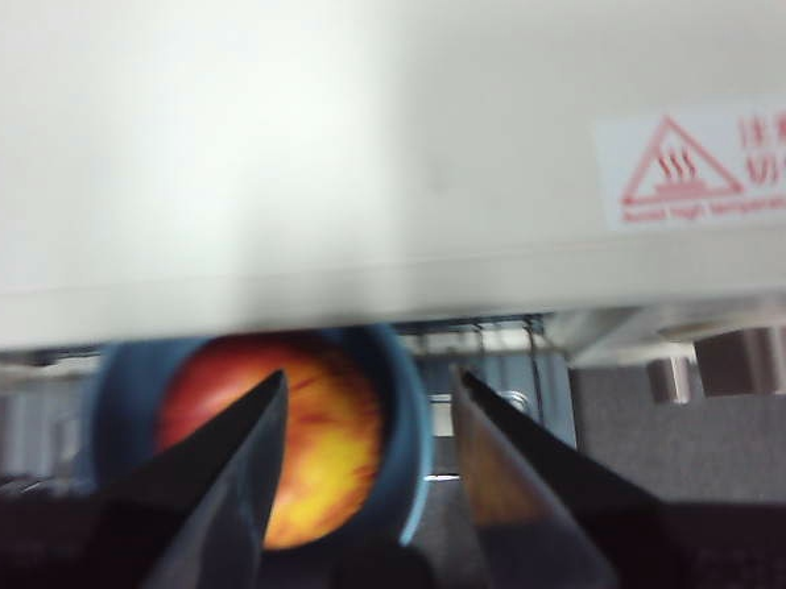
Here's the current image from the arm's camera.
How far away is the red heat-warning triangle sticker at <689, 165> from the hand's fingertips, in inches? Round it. 3 inches
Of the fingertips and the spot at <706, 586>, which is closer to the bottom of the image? the spot at <706, 586>
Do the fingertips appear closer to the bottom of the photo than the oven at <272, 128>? yes
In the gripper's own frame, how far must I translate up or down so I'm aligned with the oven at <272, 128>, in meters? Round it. 0.05 meters up
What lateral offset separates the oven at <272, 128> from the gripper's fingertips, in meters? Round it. 0.02 meters left
